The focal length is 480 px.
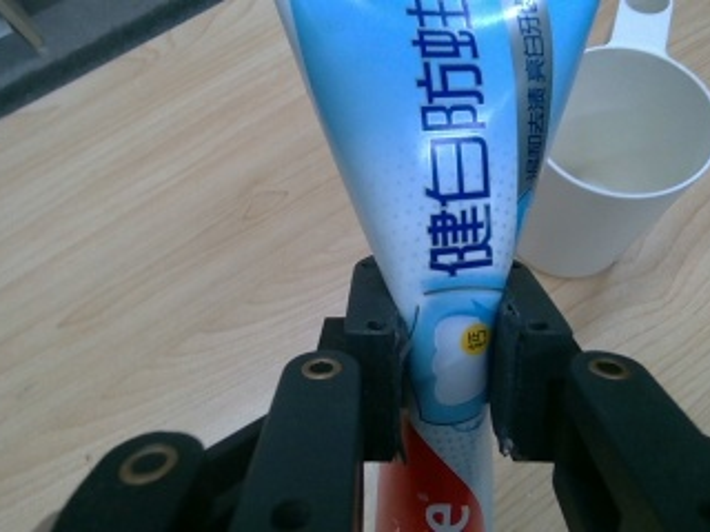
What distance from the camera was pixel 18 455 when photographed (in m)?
0.266

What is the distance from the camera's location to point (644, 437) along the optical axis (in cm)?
5.5

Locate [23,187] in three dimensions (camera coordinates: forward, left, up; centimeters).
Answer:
(33.9, 22.4, 5.3)

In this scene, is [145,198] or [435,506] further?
[145,198]

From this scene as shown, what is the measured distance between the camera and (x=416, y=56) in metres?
0.075

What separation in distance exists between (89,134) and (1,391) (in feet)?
0.583

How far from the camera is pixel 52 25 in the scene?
1.321 m

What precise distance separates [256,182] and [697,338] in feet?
0.885

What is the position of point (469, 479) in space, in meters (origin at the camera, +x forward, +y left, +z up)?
(0.094, -0.023, -0.043)

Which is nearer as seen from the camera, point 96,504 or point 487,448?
point 96,504

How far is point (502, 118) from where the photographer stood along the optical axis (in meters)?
0.077

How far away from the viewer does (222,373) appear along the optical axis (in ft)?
0.878

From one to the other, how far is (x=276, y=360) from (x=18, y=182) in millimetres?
228

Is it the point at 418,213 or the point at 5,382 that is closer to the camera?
the point at 418,213

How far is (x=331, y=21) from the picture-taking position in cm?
7.6

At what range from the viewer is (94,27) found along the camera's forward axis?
4.263ft

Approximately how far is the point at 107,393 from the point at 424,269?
0.250m

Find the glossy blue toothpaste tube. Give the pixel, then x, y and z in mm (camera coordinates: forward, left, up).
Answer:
(451, 167), at (78, -16, 16)
